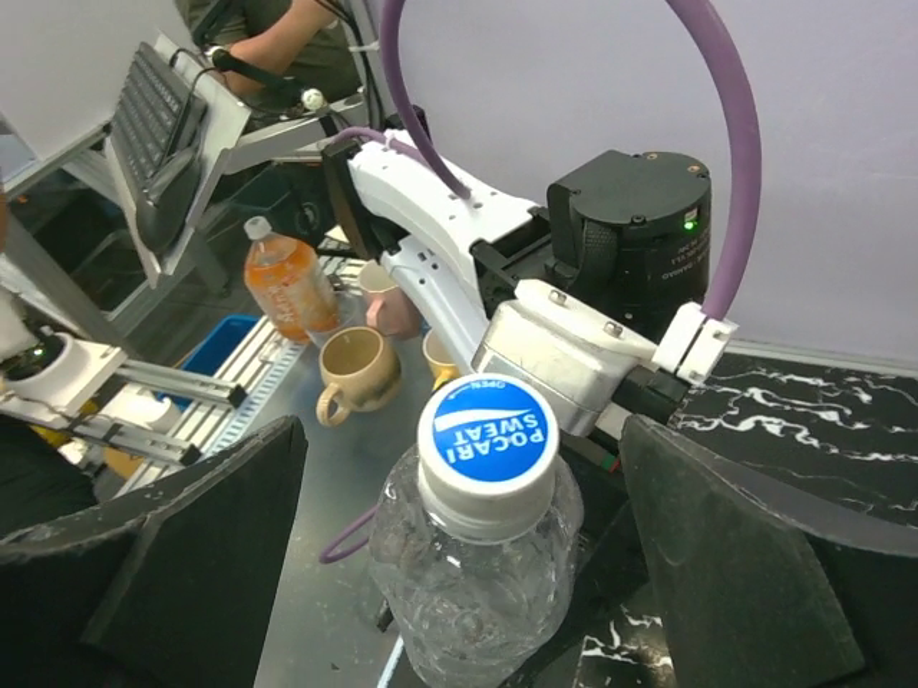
Ignoring perspective, the bigger of the cap seen at (485,429) and the bottle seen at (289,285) is the bottle.
Carrying the bottle to the cap seen at (485,429) means a horizontal move to the right in the frame.
Along the image's vertical axis, the bottle is displaced from the cap seen at (485,429) in this direction: up.
toward the bottle, the camera-relative depth direction for the cap seen at (485,429): farther
